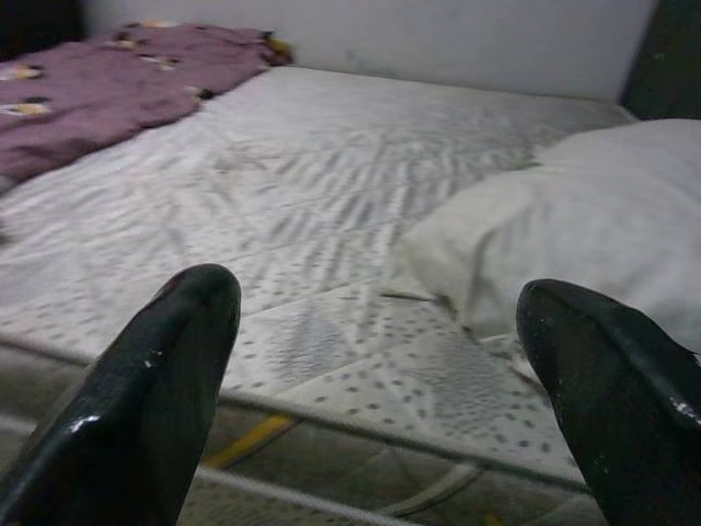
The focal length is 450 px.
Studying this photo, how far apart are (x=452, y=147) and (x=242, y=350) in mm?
676

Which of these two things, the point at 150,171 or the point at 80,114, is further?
the point at 80,114

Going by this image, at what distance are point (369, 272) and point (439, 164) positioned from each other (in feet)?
1.289

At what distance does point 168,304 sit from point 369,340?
0.356 m

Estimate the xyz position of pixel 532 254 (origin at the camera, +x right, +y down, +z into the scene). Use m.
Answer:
(0.149, -0.006, 0.372)

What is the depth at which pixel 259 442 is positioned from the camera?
0.355 m

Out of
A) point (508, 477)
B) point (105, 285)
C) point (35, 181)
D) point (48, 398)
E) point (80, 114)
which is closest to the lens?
point (508, 477)

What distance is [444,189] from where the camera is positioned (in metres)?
0.740

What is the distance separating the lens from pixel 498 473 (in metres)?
0.327

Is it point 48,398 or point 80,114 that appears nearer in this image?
point 48,398

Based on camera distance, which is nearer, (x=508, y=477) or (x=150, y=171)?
(x=508, y=477)

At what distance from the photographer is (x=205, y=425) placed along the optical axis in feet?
0.274

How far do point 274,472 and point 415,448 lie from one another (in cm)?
11.6

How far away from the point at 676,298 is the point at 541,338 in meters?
0.279

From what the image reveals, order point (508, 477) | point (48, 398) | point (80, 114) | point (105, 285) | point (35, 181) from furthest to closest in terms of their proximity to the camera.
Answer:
point (80, 114)
point (35, 181)
point (105, 285)
point (48, 398)
point (508, 477)

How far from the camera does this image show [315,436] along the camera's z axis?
1.141ft

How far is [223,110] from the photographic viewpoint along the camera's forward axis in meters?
1.018

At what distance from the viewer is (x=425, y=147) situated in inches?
35.62

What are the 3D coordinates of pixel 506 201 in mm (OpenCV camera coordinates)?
(142, -57, 414)

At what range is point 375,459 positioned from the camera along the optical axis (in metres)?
0.341

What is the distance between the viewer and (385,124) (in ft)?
3.338

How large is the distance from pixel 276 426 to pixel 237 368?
6.4cm

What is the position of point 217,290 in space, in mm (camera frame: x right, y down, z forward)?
(-26, 6, 87)
